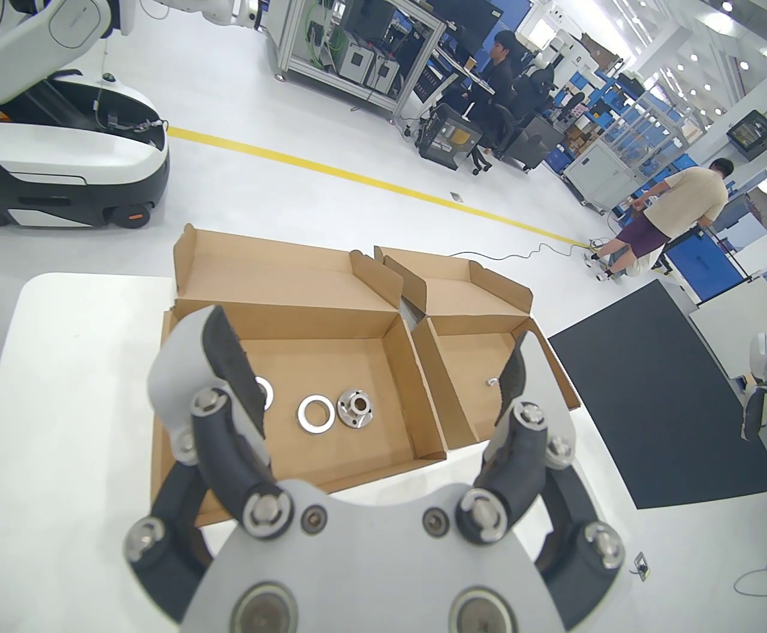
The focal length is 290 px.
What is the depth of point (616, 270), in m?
3.407
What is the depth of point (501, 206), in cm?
314.3
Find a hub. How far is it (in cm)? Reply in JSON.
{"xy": [355, 409], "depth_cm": 39.2}
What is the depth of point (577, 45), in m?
3.201
